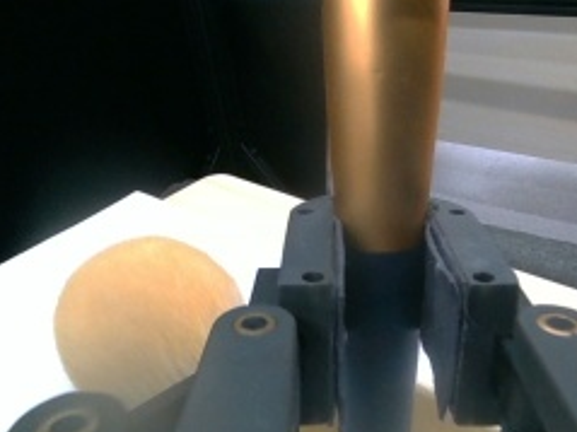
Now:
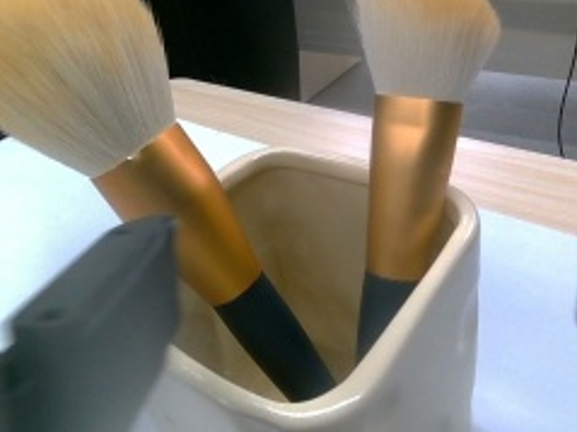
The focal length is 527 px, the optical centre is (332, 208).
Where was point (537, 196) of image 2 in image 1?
hidden
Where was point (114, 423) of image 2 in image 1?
out of view
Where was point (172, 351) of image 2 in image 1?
out of view
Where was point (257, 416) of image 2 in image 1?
out of view
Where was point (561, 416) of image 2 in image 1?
out of view
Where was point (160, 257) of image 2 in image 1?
on the gripper
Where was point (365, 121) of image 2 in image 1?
hidden
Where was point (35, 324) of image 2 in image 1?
on the gripper
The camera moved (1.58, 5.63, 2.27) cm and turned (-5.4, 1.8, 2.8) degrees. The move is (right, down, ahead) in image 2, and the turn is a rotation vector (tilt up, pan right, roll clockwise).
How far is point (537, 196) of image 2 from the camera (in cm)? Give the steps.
Same point in image 1: hidden, so can't triangulate
Depth by eye ≈ 33.7 cm
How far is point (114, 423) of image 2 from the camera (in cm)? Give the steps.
Same point in image 1: out of view, so can't triangulate
Depth by eye ≈ 7.0 cm
